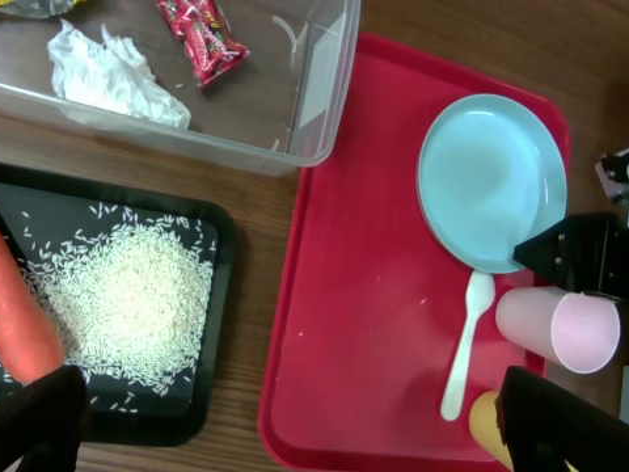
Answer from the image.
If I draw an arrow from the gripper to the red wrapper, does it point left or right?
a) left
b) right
a
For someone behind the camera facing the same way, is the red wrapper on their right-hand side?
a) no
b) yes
a
